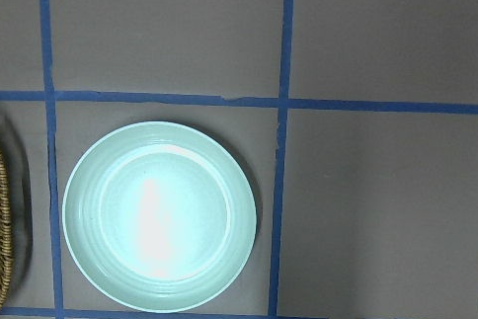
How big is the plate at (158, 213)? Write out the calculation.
Physical size ≈ 19.7 cm
Opposite edges: (62, 216), (255, 216)
Apparent size = 255 − 62 = 193 px
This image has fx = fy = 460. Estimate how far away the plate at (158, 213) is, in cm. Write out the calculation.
Distance from the camera = focal length × physical size / apparent size = 460 × 19.7 / 193 = 47.0 cm
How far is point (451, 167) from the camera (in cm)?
48.4
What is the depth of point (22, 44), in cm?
45.9
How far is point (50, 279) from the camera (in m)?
0.509
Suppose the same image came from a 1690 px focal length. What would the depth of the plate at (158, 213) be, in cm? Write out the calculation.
Distance from the camera = focal length × physical size / apparent size = 1690 × 19.7 / 193 = 172.5 cm
